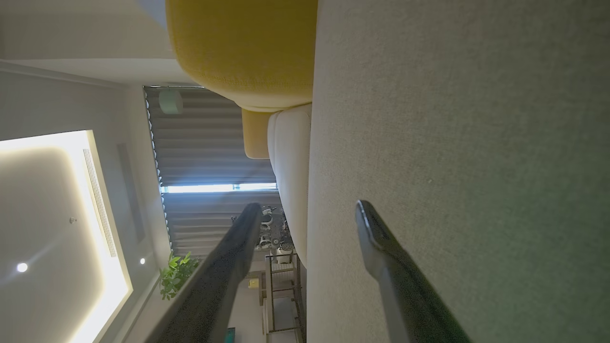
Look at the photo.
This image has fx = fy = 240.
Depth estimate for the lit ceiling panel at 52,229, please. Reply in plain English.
The range from the camera to the lit ceiling panel at 52,229 is 2.19 metres.
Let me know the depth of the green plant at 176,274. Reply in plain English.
The green plant at 176,274 lies at roughly 3.35 metres from the camera.
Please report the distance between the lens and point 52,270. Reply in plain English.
Relative to the camera, point 52,270 sits at a depth of 2.17 metres.
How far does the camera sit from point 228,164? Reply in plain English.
In this image, the depth of point 228,164 is roughly 3.79 metres.
